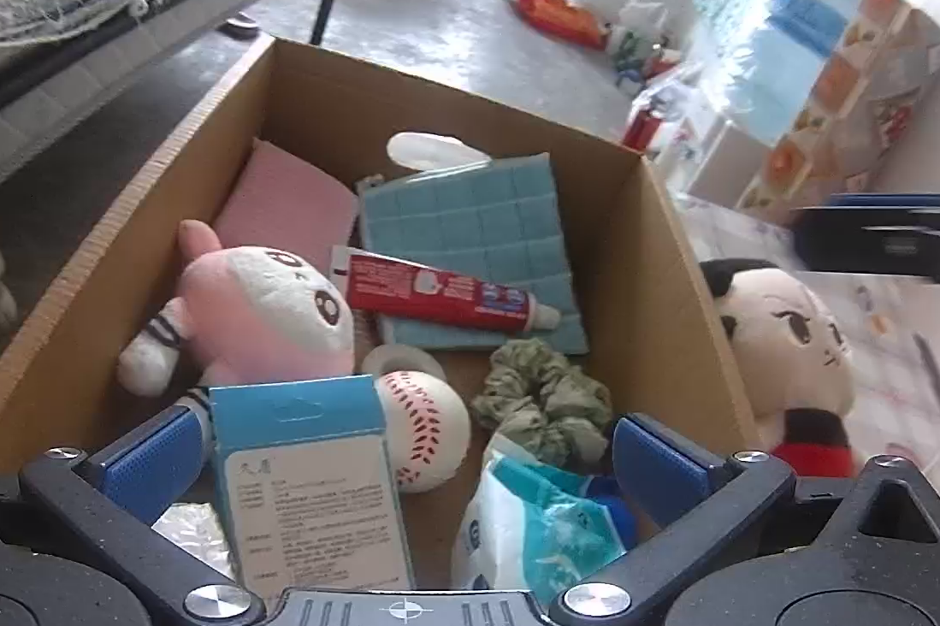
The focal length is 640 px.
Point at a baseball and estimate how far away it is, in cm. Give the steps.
Pixel: (428, 417)
Endpoints: (416, 371), (437, 485)
Size in pixels = sqrt((437 - 416)**2 + (485 - 371)**2) = 116 px
Real size ~ 5.2 cm
Distance = focal length * real size / size in pixels = 640 * 5.2 / 116 = 28.7 cm
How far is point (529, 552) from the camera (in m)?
0.232
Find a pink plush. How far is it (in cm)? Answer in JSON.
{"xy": [257, 313], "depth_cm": 26.6}
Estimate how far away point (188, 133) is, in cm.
28.3
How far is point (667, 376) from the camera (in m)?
0.307
